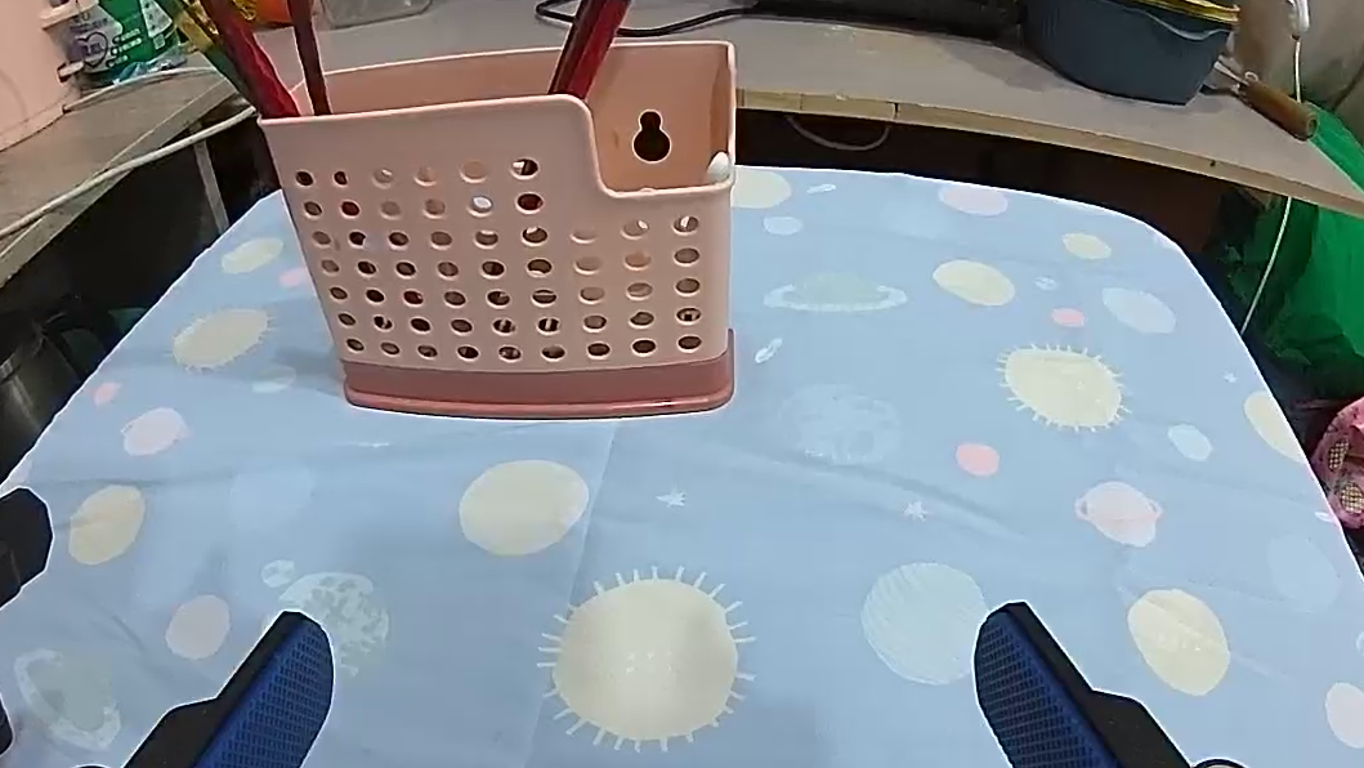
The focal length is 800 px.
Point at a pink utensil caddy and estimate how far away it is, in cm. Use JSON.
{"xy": [510, 250], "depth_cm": 29.9}
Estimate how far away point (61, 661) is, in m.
0.248
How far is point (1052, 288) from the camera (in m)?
0.417
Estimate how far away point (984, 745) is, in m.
0.223
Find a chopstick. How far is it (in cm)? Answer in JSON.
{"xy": [267, 93], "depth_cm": 26.8}
